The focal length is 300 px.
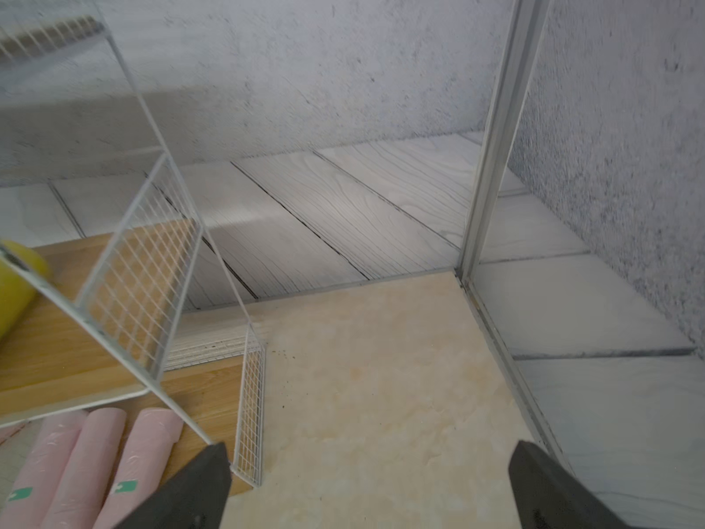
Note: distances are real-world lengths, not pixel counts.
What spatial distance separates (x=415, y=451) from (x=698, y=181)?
1.269 ft

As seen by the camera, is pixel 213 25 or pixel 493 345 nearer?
pixel 213 25

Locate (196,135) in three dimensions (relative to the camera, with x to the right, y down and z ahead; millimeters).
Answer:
(-205, -158, 419)

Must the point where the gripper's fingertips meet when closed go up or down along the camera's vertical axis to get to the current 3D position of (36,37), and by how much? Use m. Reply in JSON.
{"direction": "up", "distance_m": 0.176}

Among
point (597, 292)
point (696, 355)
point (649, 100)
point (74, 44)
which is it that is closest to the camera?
point (74, 44)

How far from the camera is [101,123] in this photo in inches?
15.99

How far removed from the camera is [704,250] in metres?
0.23

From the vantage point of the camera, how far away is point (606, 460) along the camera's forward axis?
0.32 meters

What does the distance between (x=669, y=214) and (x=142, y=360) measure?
44.8 cm

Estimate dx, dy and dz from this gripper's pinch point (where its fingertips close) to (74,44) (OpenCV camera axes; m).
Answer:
(-0.180, -0.183, 0.113)

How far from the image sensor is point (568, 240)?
0.37 m

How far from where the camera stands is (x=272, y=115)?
0.41 m

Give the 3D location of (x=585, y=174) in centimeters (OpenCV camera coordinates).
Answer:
(28.2, -10.0, 34.4)

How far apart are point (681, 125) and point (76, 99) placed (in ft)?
2.06

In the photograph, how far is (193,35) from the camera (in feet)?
1.17

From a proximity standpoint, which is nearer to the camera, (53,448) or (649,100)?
(649,100)

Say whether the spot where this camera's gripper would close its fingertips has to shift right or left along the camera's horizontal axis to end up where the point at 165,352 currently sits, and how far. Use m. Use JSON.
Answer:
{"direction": "left", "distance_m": 0.139}

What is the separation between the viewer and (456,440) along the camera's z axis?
37.8 cm

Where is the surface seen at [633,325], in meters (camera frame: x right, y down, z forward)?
(0.297, 0.060, 0.289)

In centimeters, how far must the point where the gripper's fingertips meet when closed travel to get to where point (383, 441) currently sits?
34.1

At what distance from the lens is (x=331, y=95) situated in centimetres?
39.5

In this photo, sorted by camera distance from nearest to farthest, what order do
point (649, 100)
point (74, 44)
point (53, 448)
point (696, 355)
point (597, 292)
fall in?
point (74, 44), point (696, 355), point (649, 100), point (597, 292), point (53, 448)

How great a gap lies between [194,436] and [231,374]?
0.09 meters

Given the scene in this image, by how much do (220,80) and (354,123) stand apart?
6.61 inches

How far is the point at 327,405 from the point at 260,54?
1.413ft

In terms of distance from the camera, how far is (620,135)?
0.978 feet
